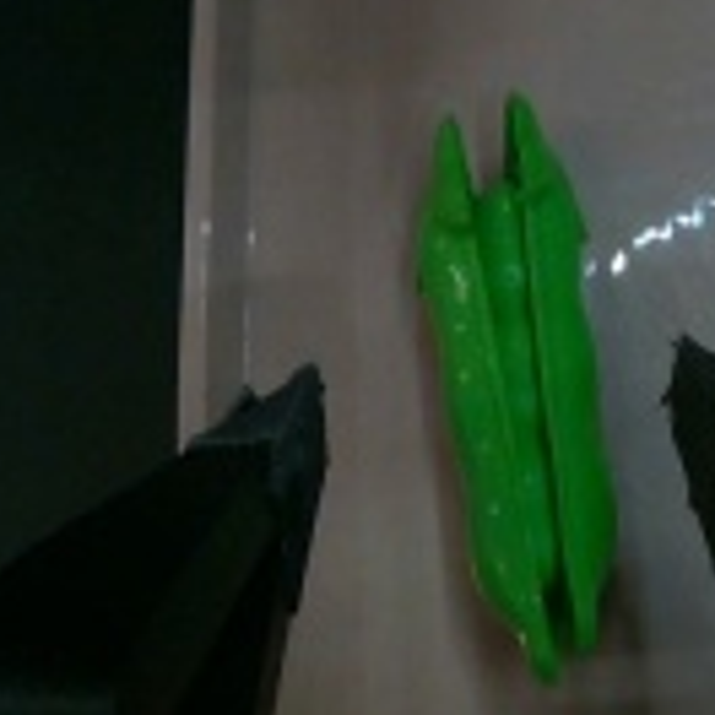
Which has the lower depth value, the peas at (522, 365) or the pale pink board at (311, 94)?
The peas.

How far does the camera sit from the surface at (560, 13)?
~20.0 cm.

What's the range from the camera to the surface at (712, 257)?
~18.1 cm.

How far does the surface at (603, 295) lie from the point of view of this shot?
~18.4 cm.

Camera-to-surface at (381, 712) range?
~17.7 cm.

